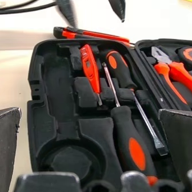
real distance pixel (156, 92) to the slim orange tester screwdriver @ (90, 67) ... 86 millimeters
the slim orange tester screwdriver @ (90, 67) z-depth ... 289 millimeters
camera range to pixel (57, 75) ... 297 millimeters
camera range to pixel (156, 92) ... 262 millimeters
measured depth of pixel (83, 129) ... 208 millimeters
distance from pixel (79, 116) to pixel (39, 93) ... 49 millimeters
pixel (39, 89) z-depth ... 239 millimeters
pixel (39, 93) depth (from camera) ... 233 millimeters
